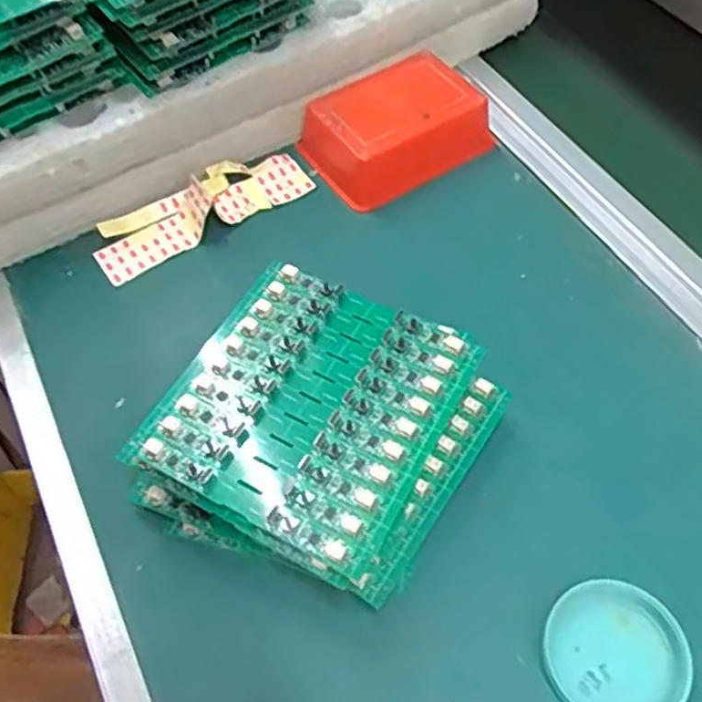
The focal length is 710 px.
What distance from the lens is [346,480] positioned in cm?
34.2

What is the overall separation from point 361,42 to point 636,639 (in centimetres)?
43.0

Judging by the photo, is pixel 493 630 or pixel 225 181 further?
pixel 225 181

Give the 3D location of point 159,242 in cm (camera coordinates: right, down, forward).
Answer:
(-13.6, -7.7, 50.1)

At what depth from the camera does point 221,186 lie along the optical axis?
1.707ft

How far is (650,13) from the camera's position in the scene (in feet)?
2.01

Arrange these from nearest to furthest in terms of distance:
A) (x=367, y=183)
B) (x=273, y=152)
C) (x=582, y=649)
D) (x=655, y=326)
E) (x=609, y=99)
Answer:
(x=582, y=649) → (x=655, y=326) → (x=367, y=183) → (x=273, y=152) → (x=609, y=99)

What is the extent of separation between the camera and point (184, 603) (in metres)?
0.37

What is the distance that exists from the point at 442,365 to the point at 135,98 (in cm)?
28.6

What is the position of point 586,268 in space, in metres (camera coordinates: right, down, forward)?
(0.157, -0.055, 0.473)

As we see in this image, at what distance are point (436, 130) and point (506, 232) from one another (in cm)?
9.1

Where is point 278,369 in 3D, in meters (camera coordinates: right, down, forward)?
(-0.039, 0.010, 0.378)

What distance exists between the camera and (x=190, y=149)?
50.9 centimetres

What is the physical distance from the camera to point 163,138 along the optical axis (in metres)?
0.49

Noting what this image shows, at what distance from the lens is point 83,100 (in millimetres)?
471

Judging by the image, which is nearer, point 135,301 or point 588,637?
point 588,637

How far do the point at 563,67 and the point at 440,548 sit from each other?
0.47 m

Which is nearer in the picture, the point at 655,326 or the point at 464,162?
the point at 655,326

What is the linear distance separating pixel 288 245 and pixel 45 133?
0.567 ft

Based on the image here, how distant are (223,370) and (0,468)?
2.762 feet

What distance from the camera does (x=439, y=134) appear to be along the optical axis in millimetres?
509

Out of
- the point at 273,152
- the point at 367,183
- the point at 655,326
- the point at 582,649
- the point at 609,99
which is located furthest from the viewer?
the point at 609,99

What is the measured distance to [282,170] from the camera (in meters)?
0.53
